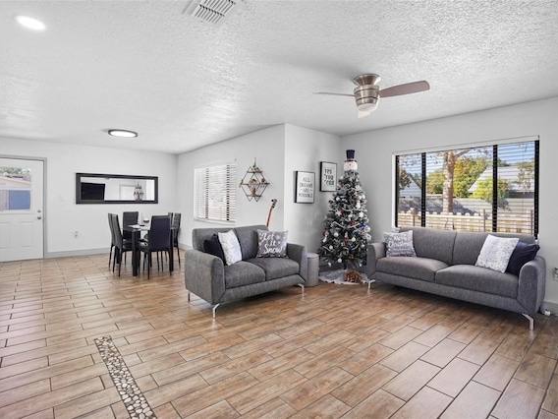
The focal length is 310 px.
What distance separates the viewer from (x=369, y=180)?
572 cm

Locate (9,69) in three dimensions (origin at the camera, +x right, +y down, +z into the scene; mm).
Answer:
(-2690, -1397, 3161)

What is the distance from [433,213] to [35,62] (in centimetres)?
538

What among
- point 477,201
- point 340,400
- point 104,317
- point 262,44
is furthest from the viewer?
point 477,201

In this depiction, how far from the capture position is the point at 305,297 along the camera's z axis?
13.9 ft

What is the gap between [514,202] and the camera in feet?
13.7

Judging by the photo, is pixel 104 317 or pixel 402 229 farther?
pixel 402 229

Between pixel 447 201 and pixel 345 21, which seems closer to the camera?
pixel 345 21

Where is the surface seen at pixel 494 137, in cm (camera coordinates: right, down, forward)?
(292, -98, 423)

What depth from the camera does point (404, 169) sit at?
17.6 ft

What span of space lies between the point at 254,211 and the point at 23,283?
3.77 meters

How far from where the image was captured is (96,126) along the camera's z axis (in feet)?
18.0

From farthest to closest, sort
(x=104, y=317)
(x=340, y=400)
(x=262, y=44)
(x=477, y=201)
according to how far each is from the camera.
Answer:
(x=477, y=201) > (x=104, y=317) > (x=262, y=44) > (x=340, y=400)

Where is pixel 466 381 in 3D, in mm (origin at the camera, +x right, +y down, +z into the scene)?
(1380, 1262, 2309)

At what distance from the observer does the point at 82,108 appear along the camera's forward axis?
4.45 m

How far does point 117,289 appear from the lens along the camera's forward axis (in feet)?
14.9

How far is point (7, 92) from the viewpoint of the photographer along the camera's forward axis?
12.6ft

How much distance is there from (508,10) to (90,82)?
12.7 ft

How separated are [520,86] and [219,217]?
5.68 meters

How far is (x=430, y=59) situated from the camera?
286cm

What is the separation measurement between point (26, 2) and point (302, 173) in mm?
4000

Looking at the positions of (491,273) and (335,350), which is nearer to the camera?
(335,350)

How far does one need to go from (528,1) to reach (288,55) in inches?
67.6
